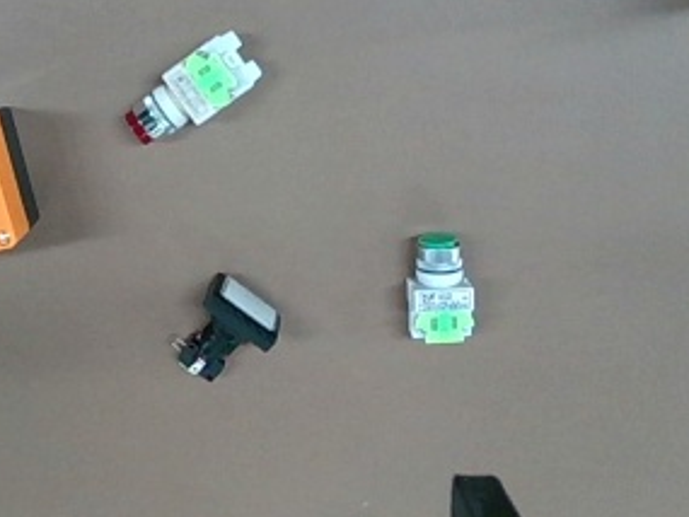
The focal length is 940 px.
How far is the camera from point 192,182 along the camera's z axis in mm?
577

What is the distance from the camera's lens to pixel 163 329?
0.600 meters

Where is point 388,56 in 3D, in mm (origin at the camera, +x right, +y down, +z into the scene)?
(26, -123, 568)

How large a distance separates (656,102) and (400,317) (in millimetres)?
207

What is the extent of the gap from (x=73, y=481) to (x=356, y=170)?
27.7cm

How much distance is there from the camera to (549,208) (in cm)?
60.3

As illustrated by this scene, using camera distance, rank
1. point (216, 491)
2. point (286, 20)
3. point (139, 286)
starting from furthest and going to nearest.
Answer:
1. point (216, 491)
2. point (139, 286)
3. point (286, 20)

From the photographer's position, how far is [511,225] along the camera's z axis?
0.604 m

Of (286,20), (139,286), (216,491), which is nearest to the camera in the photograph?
(286,20)

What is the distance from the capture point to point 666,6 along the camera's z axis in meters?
0.575

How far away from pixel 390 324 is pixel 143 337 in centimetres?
15.8

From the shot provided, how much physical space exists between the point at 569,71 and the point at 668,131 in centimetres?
7.3

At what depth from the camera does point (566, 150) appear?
594 mm

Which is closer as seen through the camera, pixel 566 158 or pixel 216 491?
pixel 566 158

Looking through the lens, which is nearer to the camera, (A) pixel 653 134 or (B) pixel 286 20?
(B) pixel 286 20

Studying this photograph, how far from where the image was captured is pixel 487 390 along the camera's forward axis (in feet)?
2.076

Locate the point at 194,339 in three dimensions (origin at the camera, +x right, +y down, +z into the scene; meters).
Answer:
(-0.095, 0.050, 0.593)

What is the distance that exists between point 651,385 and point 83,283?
1.217 feet

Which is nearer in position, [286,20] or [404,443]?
[286,20]

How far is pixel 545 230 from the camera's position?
0.607m

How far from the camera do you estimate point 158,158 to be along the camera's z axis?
1.872ft

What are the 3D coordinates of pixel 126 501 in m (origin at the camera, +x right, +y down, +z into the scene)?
(-0.145, 0.160, 0.630)

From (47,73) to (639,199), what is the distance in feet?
1.232
